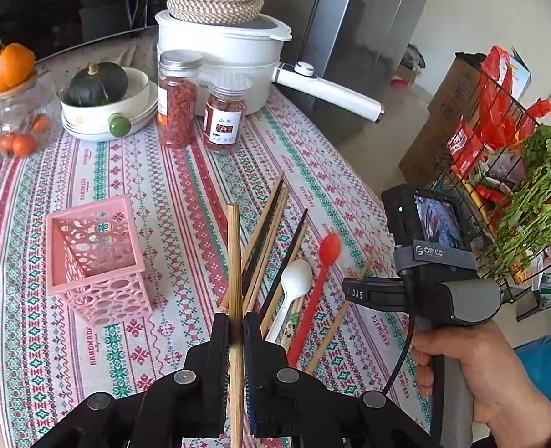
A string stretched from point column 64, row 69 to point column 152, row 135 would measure 28 cm.
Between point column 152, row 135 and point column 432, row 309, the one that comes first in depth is point column 432, row 309.
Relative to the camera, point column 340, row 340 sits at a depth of 28 cm.
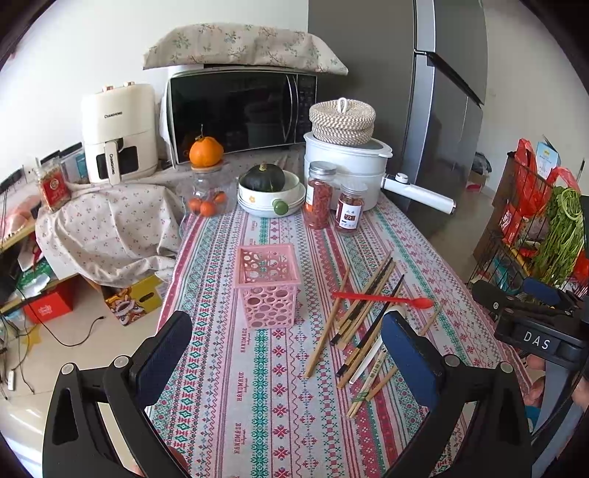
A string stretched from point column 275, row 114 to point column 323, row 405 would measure 70 cm.
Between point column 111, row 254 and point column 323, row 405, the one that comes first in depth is point column 323, row 405.
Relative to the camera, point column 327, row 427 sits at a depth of 20 cm.
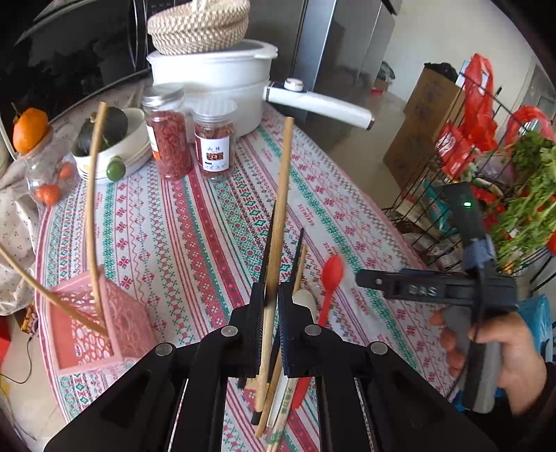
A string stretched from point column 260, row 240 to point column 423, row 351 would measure 28 cm.
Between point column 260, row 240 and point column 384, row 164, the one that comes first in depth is point column 260, row 240.
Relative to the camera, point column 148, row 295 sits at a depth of 21 cm.
